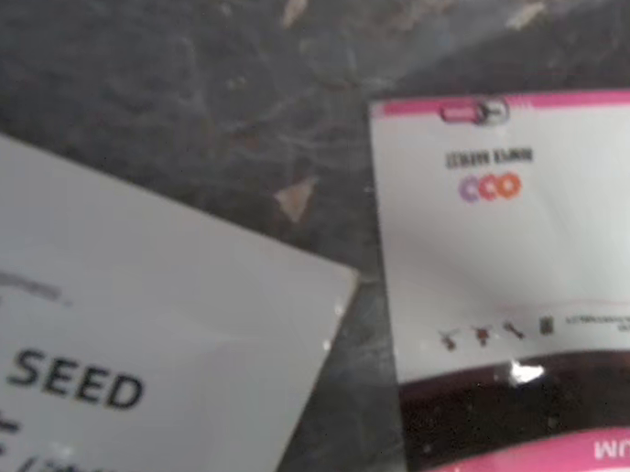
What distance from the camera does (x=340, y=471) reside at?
101 millimetres

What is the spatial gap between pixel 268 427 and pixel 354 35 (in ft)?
0.177

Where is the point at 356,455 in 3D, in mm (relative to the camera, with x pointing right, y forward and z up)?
(8, 101, -32)

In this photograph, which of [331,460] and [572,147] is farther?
[331,460]

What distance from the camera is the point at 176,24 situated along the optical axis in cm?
8.2

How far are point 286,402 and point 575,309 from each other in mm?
45

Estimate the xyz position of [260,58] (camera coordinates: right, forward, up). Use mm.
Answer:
(-6, 84, 22)

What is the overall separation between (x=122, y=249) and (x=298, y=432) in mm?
35

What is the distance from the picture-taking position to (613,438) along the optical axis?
95 millimetres

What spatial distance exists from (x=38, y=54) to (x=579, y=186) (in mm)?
68

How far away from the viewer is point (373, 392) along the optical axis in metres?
0.099

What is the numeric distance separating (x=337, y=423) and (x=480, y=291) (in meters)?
0.029

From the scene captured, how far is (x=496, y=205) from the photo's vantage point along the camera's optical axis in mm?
86

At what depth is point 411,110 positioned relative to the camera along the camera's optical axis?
3.41 inches

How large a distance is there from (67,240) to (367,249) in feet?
0.120

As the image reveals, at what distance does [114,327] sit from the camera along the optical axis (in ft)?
0.288

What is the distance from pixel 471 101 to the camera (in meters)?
0.085

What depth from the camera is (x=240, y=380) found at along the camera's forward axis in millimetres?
93

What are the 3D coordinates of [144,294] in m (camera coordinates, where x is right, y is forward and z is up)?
(-0.020, 0.087, -0.007)
